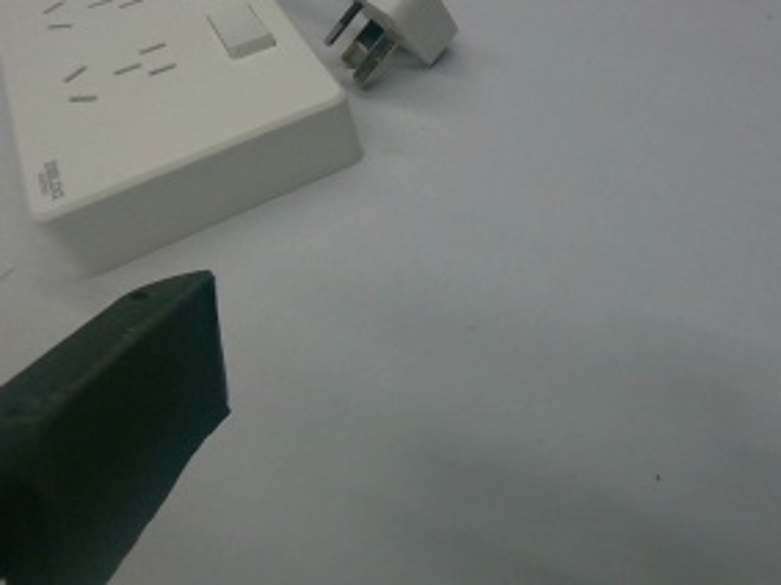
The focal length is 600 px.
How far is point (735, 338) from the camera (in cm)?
14.4
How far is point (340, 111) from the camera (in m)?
0.171
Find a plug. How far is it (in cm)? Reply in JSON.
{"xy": [396, 15], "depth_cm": 18.6}
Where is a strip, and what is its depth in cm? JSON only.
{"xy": [147, 75], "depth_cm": 17.7}
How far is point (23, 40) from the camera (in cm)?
19.3
